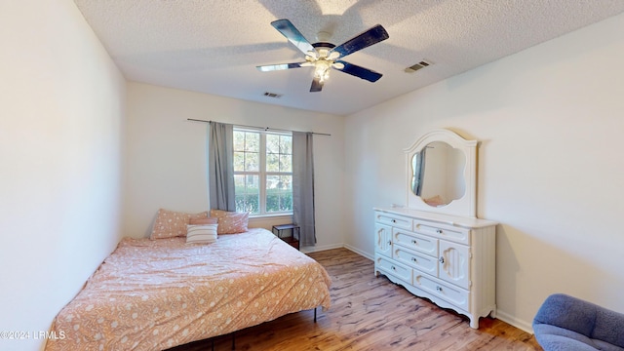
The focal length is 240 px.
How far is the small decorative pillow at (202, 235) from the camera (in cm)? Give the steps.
Edges: (186, 234), (217, 234)
Actual span ~ 38.5 cm
Span in pixels = 217 - 186 = 31 px
Distance = focal length * actual span / span in pixels = 240 * 38.5 / 31 = 298.1 cm
